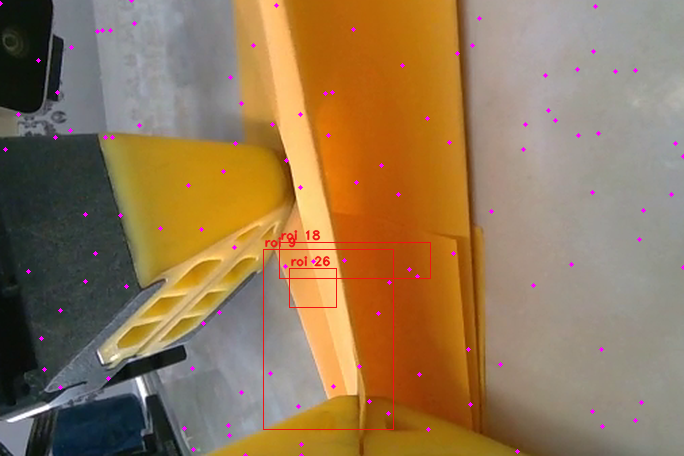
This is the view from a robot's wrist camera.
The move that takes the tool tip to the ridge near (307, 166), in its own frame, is 0.01 m to the left, 0.04 m up and 0.03 m forward.
